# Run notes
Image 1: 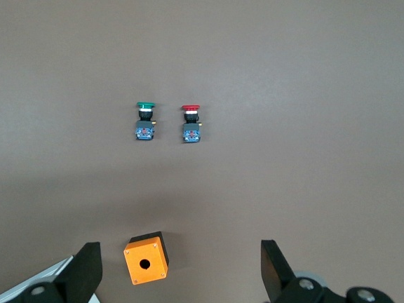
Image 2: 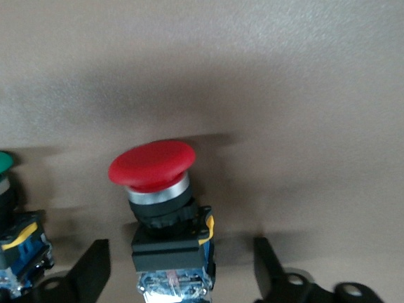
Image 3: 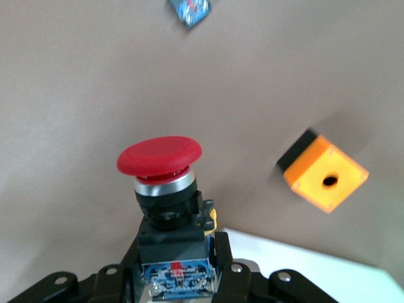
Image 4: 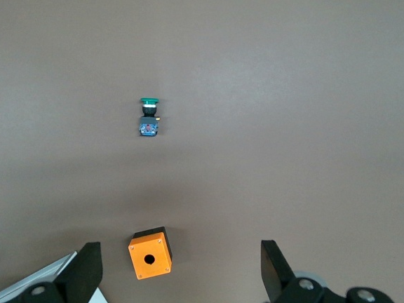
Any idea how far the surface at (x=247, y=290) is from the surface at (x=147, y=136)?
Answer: about 17.0 inches
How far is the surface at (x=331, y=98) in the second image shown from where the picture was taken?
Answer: about 4.9 inches
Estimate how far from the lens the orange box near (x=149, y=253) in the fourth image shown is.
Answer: about 22.2 inches
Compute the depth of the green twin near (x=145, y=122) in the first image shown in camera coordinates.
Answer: about 22.2 inches
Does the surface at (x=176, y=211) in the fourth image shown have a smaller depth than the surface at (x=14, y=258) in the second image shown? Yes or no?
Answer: no
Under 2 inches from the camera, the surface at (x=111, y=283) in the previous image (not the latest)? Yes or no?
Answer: no
